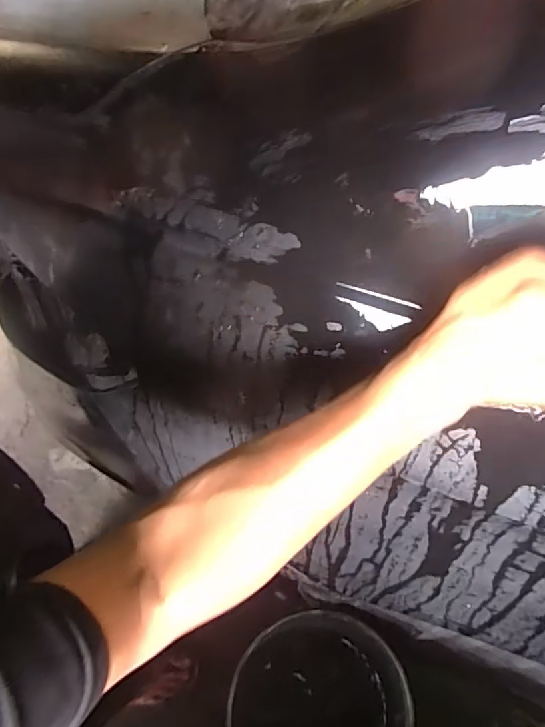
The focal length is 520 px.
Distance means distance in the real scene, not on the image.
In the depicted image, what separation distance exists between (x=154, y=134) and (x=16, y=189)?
166mm

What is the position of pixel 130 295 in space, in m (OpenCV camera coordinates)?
(-0.125, -0.062, 0.465)

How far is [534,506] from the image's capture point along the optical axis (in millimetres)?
387

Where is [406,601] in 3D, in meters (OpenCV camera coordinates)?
(0.148, 0.259, 0.565)

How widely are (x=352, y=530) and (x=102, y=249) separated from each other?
1.170ft

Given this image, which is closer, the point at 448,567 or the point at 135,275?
the point at 135,275

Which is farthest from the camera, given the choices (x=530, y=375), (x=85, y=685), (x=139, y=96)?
(x=139, y=96)

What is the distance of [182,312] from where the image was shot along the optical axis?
0.43 meters

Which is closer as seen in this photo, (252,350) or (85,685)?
(85,685)

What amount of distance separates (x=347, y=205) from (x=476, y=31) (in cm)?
12.2

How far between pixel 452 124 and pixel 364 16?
0.355ft

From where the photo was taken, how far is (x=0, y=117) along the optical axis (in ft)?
1.53

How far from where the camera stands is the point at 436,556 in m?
0.49

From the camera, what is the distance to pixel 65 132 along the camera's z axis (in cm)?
43.6

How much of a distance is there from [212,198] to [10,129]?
21.5cm

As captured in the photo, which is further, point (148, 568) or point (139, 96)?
point (139, 96)

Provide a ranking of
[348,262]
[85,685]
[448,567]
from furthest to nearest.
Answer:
[448,567] > [348,262] > [85,685]

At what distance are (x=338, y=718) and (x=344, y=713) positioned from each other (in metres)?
0.01

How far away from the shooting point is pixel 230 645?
1.12 meters

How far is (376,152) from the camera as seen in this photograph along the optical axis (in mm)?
322

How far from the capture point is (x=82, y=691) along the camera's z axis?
9.93 inches

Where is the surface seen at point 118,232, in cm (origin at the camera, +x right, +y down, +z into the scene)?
(-12.7, -11.0, 43.4)

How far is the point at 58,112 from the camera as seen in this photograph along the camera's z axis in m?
0.44
